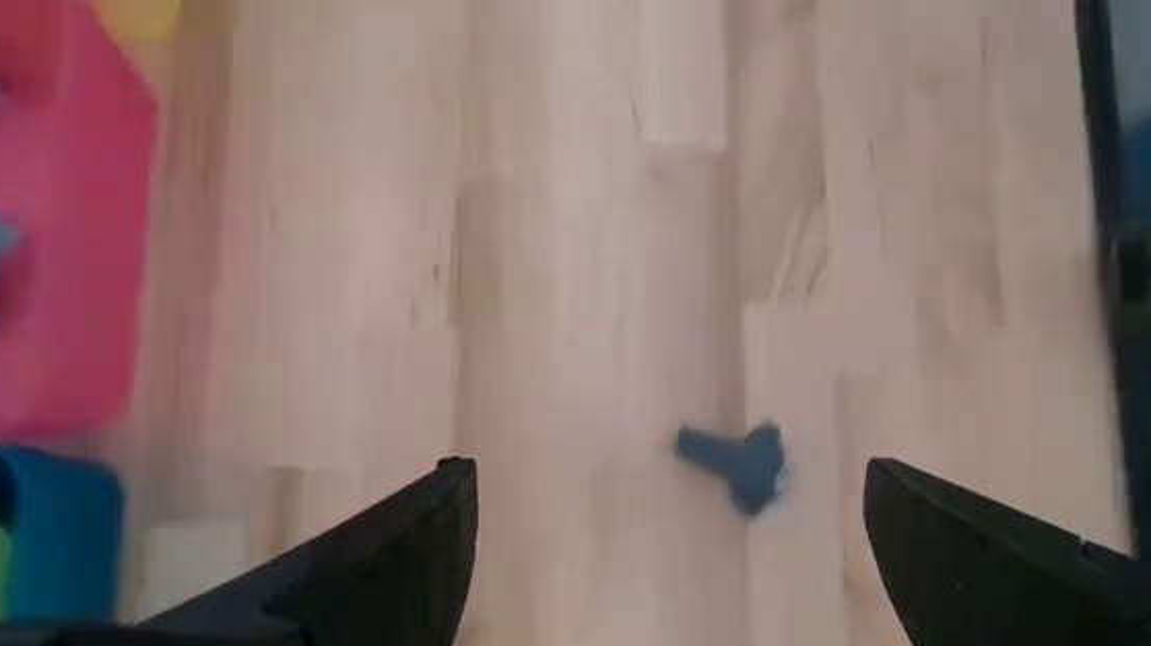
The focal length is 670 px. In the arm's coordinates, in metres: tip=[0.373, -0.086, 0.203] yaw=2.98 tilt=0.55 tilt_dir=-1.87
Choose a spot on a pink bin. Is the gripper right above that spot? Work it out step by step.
Pink bin: pixel (60, 382)
Where the gripper would land: (603, 506)
Error right in the picture ≈ -0.246 m
Error up in the picture ≈ 0.054 m
Picture right, in the arm's axes = (cos(yaw), sin(yaw)) = (cos(2.98), sin(2.98)) = (-0.987, 0.161)
Picture up, in the arm's axes = (-sin(yaw), cos(yaw)) = (-0.161, -0.987)
Move = error right * picture right + error up * picture up = -0.246 * (-0.987, 0.161) + 0.054 * (-0.161, -0.987) = (0.234, -0.093) m
New position = tip + move = (0.373, -0.086) + (0.234, -0.093) = (0.607, -0.179) m
Distance to move = sqrt(0.234^2 + (-0.093)^2) = 0.252 m
Lined up (within 0.02 m)? 0.252 >= 0.02, so no
